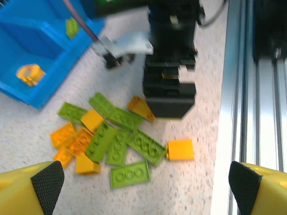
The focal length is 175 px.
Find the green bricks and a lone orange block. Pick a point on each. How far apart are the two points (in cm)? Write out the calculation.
Green bricks: at (129, 174), depth ≈ 28.3 cm
Lone orange block: at (180, 149), depth ≈ 27.6 cm
Difference across the image ≈ 9.2 cm
Depth difference = 28.3 - 27.6 = 0.7 cm
Straight-line distance = sqrt(difference across the image^2 + depth difference^2) = sqrt(9.2^2 + 0.7^2) = 9.2 cm
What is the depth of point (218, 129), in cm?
29.2
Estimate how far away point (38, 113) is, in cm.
40.0
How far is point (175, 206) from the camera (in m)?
0.26
